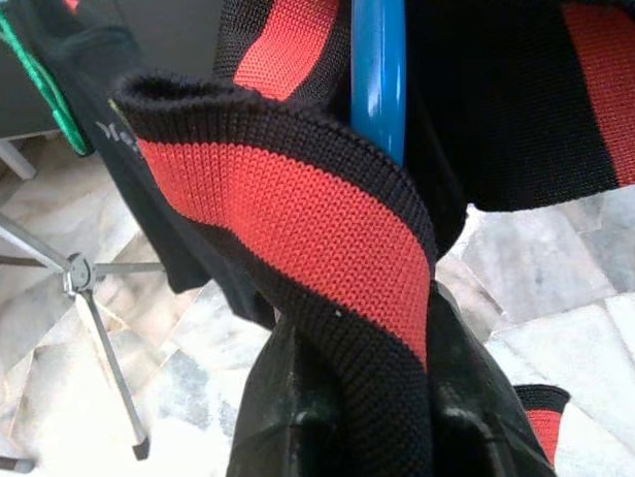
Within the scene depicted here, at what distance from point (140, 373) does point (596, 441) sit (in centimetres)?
95.4

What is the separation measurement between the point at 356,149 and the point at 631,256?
1.18 m

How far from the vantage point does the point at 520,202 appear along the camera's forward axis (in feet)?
0.31

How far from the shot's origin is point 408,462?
53 mm

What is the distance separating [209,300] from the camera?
1075mm

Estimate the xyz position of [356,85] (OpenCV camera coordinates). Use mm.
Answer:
(7, -26, 70)

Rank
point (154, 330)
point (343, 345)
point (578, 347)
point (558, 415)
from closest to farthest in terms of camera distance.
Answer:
point (343, 345) < point (558, 415) < point (578, 347) < point (154, 330)

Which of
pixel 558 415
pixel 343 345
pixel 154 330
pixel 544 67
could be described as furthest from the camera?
pixel 154 330

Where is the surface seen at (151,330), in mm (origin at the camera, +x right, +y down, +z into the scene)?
(-419, 233, 1046)

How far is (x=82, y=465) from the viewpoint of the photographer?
86.7 centimetres

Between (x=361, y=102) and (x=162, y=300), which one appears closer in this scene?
(x=361, y=102)

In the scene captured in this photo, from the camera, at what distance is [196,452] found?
2.778ft

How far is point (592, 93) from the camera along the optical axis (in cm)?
7.6

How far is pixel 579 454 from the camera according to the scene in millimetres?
734

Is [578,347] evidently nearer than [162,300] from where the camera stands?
Yes

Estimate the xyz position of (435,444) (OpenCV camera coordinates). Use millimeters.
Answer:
(17, 29, 58)

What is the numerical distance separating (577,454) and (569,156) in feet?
2.86

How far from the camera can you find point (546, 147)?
85 millimetres

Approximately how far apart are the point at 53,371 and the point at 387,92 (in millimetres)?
1205

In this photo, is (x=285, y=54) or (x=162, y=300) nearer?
(x=285, y=54)

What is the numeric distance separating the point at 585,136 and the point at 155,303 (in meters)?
1.14

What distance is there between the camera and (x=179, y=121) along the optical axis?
2.25 inches

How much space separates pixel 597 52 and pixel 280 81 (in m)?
0.06
